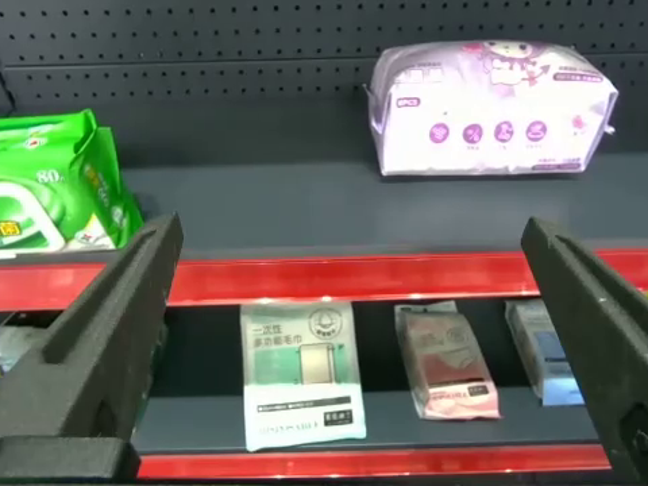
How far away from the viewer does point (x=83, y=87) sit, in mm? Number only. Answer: 606
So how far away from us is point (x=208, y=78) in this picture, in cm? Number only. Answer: 59.6
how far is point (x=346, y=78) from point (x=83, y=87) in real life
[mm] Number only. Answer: 357
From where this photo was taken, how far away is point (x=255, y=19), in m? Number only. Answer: 0.553
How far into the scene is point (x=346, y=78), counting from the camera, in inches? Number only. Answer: 23.5
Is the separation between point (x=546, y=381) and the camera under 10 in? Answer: No
